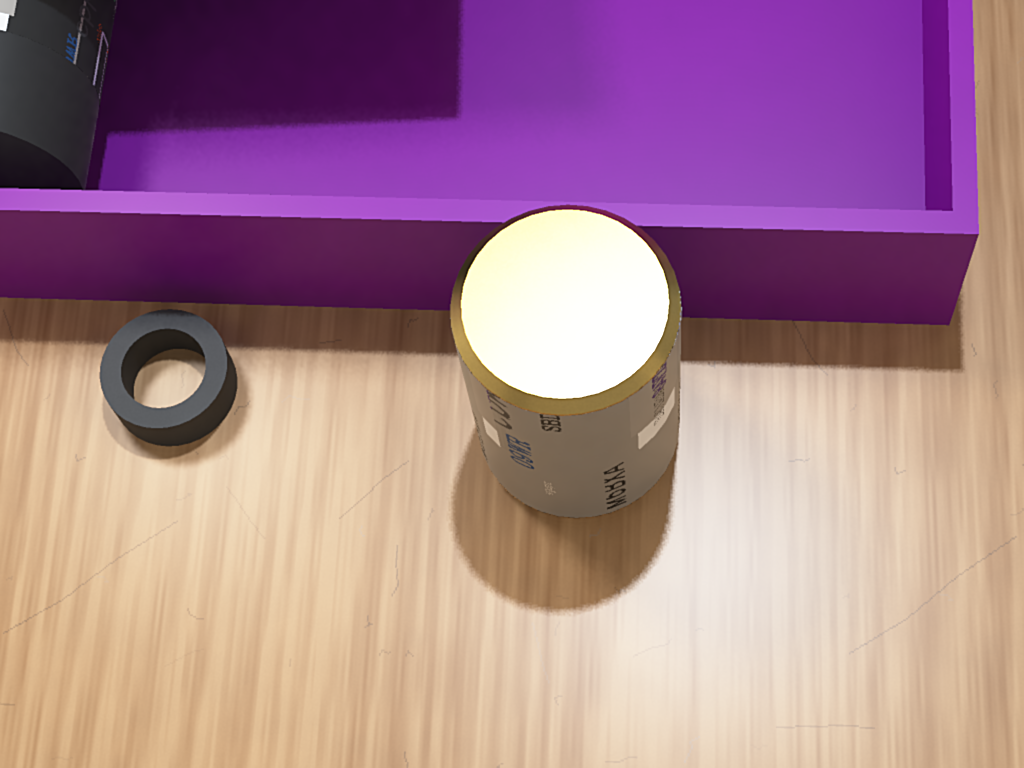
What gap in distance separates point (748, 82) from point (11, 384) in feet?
1.02

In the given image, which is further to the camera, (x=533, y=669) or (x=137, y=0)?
(x=137, y=0)

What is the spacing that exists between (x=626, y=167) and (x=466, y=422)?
12.1cm

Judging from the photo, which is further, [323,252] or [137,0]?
[137,0]

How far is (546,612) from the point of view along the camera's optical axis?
69.2cm

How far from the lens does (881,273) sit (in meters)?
0.69

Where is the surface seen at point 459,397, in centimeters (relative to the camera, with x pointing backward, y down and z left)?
(-72.7, 0.5, 2.0)

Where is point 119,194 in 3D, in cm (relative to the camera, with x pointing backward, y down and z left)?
(-68.5, -6.7, 13.9)

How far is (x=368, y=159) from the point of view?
76.5 centimetres

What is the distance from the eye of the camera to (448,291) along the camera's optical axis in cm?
72.5

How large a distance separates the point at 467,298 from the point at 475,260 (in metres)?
0.01

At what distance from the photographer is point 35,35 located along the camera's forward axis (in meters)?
0.71

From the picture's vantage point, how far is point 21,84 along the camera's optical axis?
2.294 ft

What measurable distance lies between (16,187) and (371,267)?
0.14 metres

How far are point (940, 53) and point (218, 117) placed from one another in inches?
11.15

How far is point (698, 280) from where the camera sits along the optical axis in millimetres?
702

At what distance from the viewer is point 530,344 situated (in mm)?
612

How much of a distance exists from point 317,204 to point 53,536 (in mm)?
162

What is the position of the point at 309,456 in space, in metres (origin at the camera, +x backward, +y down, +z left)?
(-0.722, 0.027, 0.075)

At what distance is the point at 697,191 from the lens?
29.49 inches
